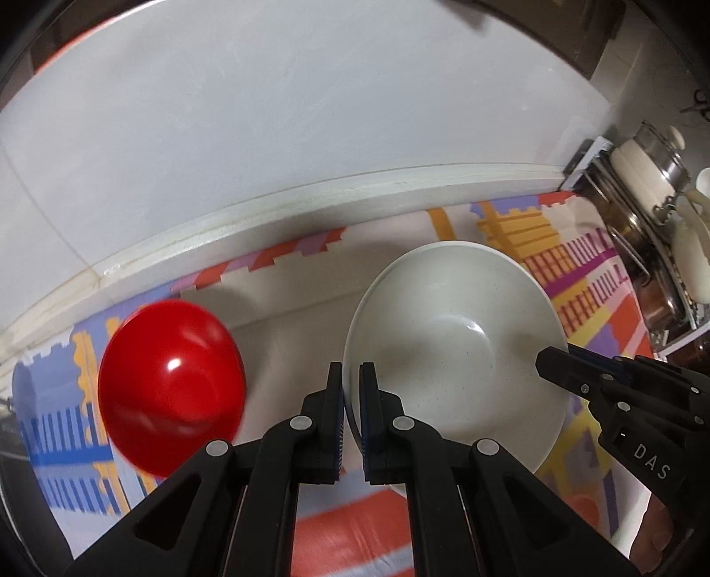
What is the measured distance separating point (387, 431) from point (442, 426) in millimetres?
88

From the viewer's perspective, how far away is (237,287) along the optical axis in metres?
0.23

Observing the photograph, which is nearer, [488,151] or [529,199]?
[488,151]

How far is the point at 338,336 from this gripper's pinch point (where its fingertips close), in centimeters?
9.7

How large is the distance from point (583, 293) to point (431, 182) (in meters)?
0.28

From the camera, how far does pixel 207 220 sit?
204 mm

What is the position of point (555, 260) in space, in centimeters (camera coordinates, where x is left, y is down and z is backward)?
(-29.4, -6.0, -31.0)

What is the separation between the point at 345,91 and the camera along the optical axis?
153 millimetres

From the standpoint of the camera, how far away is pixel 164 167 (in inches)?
5.58

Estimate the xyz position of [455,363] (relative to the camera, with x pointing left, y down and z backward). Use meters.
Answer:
(-0.063, 0.037, -0.155)

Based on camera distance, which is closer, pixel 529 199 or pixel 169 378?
pixel 169 378

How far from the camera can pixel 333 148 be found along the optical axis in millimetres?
200

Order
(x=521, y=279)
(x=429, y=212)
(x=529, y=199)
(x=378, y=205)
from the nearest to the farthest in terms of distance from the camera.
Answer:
(x=521, y=279)
(x=378, y=205)
(x=429, y=212)
(x=529, y=199)

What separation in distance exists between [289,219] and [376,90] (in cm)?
13.5

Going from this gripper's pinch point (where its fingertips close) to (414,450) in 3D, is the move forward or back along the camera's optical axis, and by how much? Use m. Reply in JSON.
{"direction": "back", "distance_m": 0.066}

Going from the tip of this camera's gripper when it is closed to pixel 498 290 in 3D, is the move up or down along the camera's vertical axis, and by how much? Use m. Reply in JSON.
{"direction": "up", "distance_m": 0.041}

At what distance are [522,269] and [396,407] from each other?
0.10 metres

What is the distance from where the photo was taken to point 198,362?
18.2 centimetres

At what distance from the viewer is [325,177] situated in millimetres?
225

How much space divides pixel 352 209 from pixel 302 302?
0.10 m

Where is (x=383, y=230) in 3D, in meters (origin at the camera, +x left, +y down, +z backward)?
(-0.032, -0.073, -0.272)

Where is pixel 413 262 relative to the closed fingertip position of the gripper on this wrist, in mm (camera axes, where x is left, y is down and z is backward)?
(-30, -54, -1)

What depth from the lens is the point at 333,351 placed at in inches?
8.71

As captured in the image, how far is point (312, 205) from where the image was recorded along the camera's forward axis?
0.24 m

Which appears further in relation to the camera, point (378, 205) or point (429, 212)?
point (429, 212)

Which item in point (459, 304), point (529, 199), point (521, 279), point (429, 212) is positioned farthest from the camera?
point (529, 199)

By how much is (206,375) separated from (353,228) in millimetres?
191
